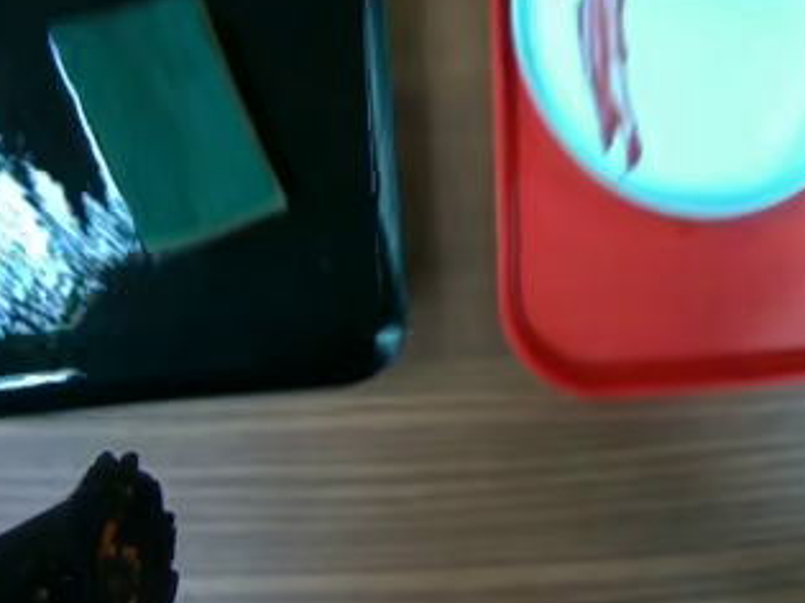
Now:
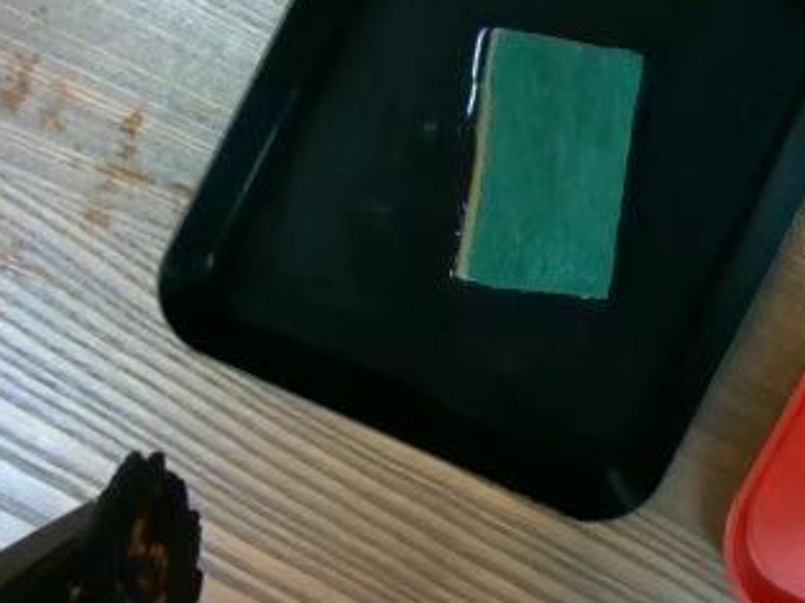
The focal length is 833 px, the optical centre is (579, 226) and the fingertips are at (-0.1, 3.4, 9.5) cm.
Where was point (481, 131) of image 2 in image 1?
[85, 123]
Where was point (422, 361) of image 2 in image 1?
[170, 343]
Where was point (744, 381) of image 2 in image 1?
[459, 213]
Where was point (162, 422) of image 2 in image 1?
out of view
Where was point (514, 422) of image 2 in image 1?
[282, 350]
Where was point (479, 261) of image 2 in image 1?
[150, 231]
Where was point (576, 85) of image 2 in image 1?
[147, 39]
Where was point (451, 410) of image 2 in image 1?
[220, 369]
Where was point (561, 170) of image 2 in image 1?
[176, 116]
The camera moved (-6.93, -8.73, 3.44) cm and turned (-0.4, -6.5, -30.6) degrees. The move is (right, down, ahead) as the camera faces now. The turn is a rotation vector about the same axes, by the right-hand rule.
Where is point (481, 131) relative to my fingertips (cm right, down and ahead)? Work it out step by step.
In image 1: (85, 123)
Lens distortion: small
With the camera's turn undone = (85, 123) rotated by (0.4, 6.5, 30.6) degrees = (314, -79)
Shift in y = -79 - 131 = -210 px
Pixels from centre = -79 - 226 = -305 px
Depth = (focal length * move down - pixels from centre * move ahead) / shift = (833 * (-8.73) - (-305) * 3.44) / (-210) = (-7272.09 - (-1049.2)) / (-210) = -6222.89 / (-210) = 29.6 cm
Right of the camera = (x - centre x) * depth / focal length = (481 - 579) * 29.6 / 833 = -3.5 cm
Down from the camera = (y - centre y) * depth / focal length = (131 - 226) * 29.6 / 833 = -3.4 cm
From the fingertips = (right, down, depth) - fingertips = (-3.5, -3.4, 29.6) - (-0.1, 3.4, 9.5) = (-3.4, -6.8, 20.1) cm
Is that point where the fingertips would close? no
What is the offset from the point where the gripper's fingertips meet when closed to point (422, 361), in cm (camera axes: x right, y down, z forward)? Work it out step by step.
In image 1: (170, 343)
Lens distortion: small
With the camera's turn undone = (170, 343) rotated by (0.4, 6.5, 30.6) degrees = (277, 142)
Shift in y = 142 - 361 = -219 px
Pixels from centre = 142 - 226 = -84 px
Depth = (focal length * move down - pixels from centre * move ahead) / shift = (833 * (-8.73) - (-84) * 3.44) / (-219) = (-7272.09 - (-288.96)) / (-219) = -6983.13 / (-219) = 31.9 cm
Right of the camera = (x - centre x) * depth / focal length = (422 - 579) * 31.9 / 833 = -6.0 cm
Down from the camera = (y - centre y) * depth / focal length = (361 - 226) * 31.9 / 833 = 5.2 cm
From the fingertips = (right, down, depth) - fingertips = (-6.0, 5.2, 31.9) - (-0.1, 3.4, 9.5) = (-5.9, 1.8, 22.4) cm
Is that point where the fingertips would close? no
